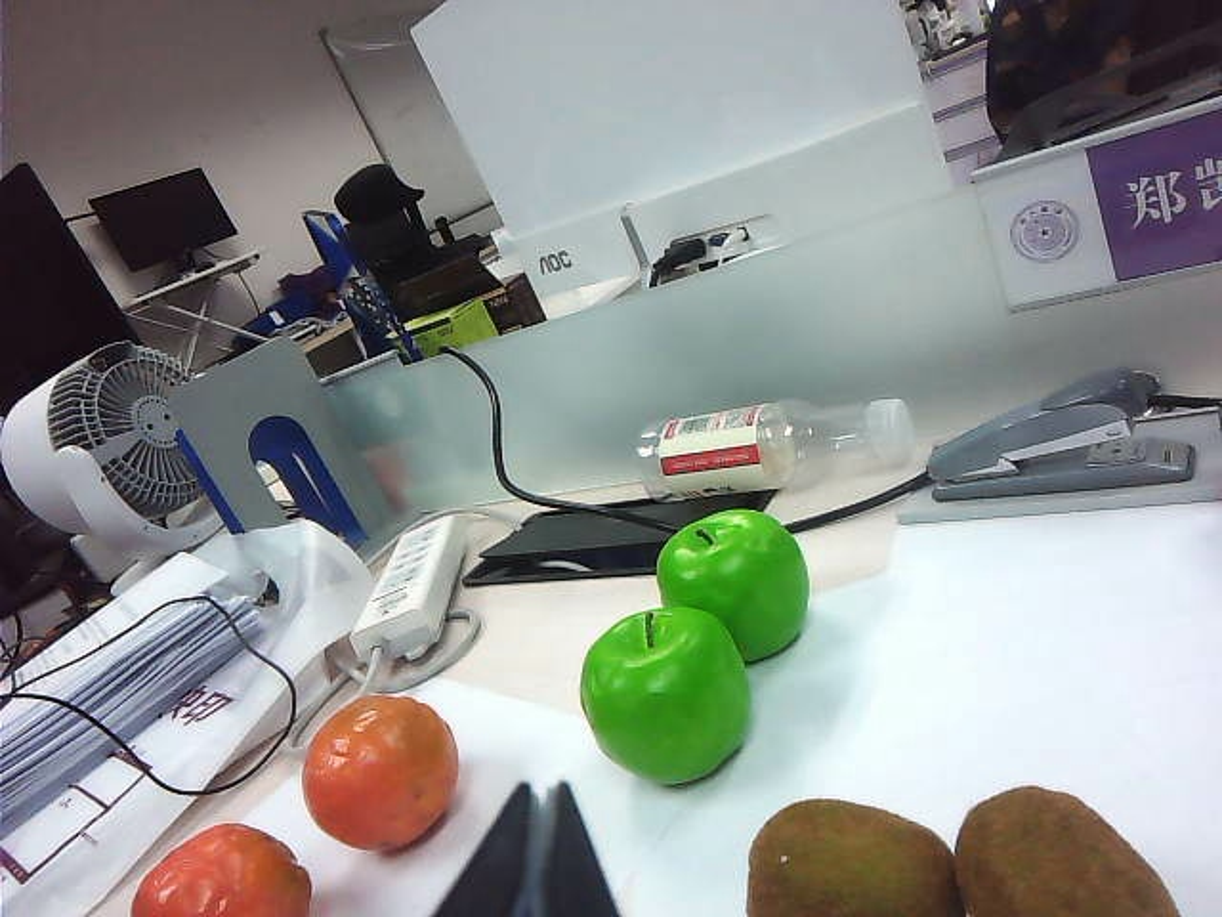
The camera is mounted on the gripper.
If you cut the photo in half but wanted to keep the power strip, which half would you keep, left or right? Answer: Left
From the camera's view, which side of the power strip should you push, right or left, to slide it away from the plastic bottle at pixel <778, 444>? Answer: Right
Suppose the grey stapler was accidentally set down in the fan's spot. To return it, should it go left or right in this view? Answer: Right
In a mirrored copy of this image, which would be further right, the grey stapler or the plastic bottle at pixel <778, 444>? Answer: The plastic bottle
